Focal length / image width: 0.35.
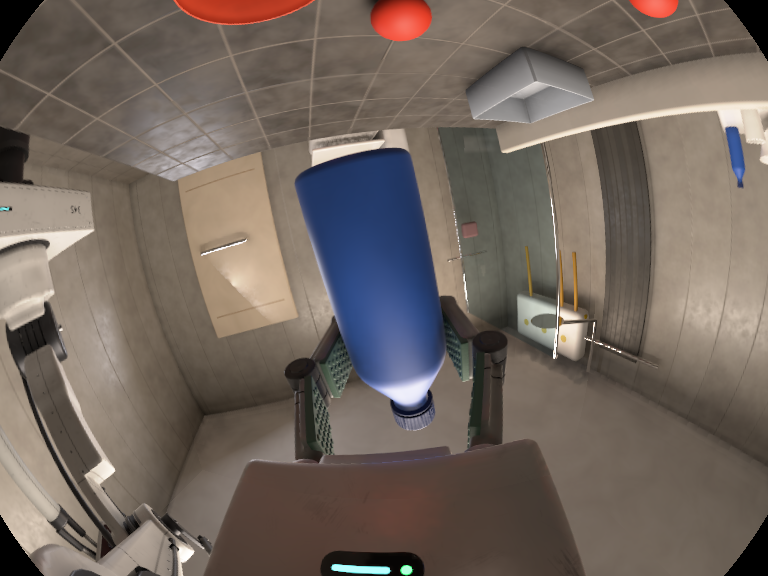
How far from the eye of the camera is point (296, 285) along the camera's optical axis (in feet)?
7.728

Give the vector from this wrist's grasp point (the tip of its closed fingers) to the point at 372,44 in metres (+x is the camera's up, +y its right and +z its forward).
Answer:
(0.305, -0.020, 0.063)

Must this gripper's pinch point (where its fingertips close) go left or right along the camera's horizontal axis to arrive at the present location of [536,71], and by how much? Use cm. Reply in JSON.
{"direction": "right", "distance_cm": 19.1}

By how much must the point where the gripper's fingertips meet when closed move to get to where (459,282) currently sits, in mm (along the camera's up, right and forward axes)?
(84, 801, 2645)

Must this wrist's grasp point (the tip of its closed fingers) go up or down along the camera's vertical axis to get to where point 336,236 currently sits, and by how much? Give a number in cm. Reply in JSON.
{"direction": "up", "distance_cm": 4.4}

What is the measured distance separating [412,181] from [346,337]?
0.077 metres

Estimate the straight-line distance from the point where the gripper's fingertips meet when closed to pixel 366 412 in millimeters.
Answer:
2294

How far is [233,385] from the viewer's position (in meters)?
2.357

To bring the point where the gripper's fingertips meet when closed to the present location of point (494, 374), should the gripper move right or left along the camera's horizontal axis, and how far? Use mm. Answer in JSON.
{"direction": "right", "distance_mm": 37}

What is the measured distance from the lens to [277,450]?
1.812 m

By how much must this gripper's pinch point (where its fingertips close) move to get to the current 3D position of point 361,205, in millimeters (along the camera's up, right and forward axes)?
(55, -15, -62)

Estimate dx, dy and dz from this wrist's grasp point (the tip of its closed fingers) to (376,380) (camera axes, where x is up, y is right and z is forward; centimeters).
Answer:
(-2.1, -1.1, -3.0)

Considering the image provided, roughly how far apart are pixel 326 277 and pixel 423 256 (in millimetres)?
42

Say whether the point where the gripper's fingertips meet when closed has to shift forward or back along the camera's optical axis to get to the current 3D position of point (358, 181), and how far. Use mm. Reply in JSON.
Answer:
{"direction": "back", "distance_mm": 66}

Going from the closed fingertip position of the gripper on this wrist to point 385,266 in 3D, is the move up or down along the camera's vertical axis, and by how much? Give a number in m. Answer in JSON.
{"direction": "up", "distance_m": 0.033}

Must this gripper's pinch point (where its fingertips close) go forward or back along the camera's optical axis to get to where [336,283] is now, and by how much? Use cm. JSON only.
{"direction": "back", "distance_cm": 4.6}

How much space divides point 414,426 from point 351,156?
15.4 centimetres

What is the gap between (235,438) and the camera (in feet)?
6.439

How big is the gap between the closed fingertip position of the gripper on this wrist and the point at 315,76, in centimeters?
33.7

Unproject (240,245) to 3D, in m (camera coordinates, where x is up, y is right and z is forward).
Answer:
(0.370, -1.251, 2.095)
